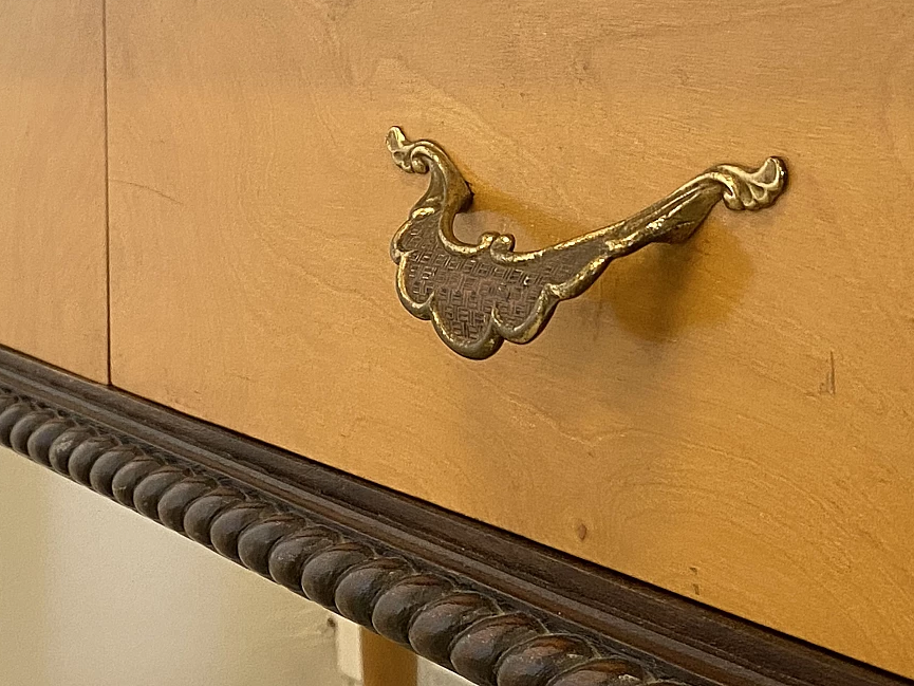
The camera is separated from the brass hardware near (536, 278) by 0.429 m.
